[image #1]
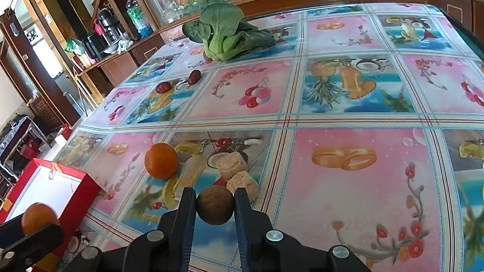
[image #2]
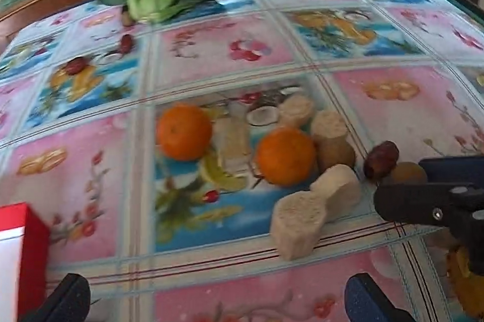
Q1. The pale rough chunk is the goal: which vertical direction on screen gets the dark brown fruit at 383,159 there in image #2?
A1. down

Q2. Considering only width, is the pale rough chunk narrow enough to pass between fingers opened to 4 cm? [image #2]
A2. yes

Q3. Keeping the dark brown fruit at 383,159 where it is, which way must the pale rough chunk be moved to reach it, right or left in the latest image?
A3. right

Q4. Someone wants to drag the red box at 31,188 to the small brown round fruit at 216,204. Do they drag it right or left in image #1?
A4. right

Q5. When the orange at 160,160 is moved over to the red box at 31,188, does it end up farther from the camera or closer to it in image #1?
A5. farther

